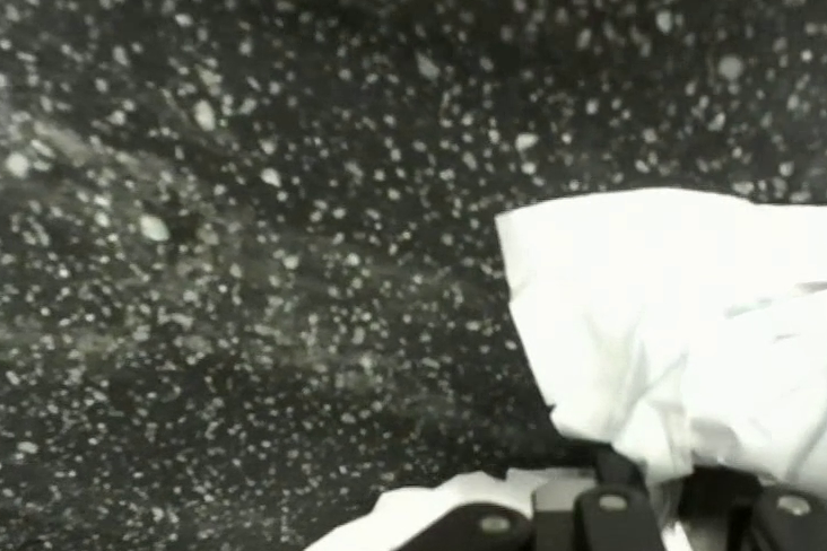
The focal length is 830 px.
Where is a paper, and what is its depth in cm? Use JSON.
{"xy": [739, 326], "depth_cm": 14.4}
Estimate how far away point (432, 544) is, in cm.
11.5
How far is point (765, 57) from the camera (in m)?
0.13
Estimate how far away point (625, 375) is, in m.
0.15
